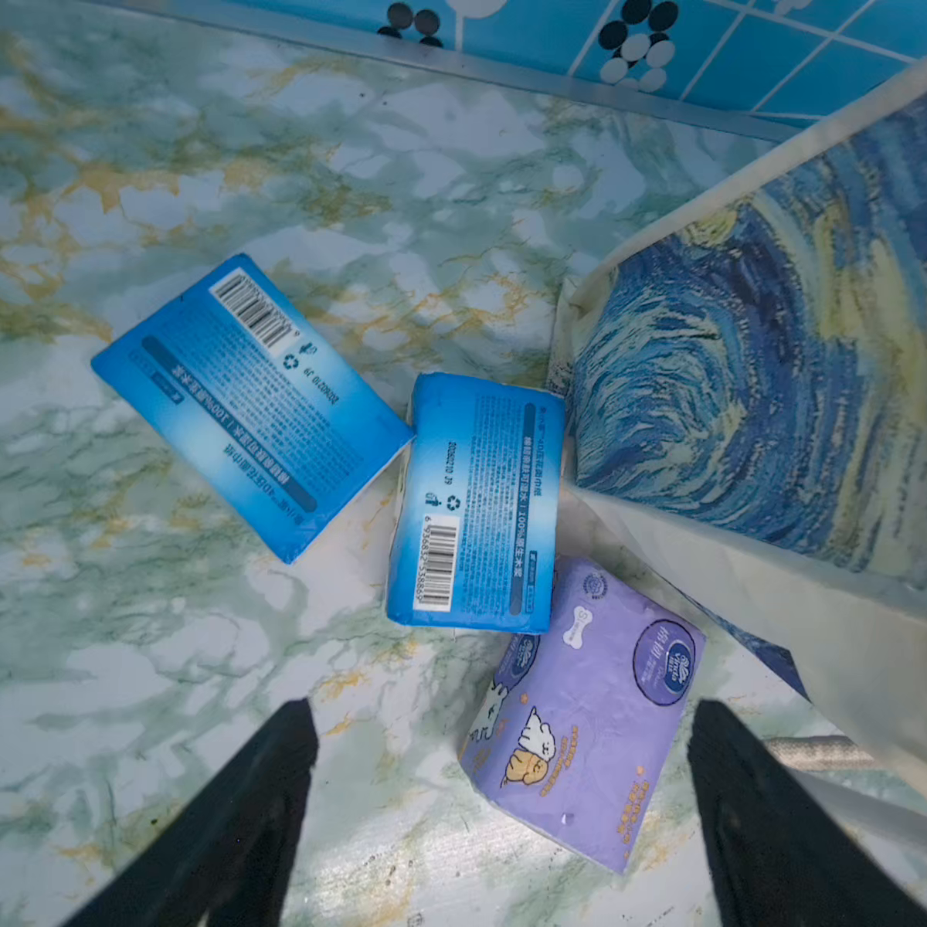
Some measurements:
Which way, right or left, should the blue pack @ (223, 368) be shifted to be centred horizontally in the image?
Right.
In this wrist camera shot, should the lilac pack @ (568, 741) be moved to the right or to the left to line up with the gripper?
Left.
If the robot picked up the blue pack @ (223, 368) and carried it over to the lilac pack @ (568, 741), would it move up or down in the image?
Down.
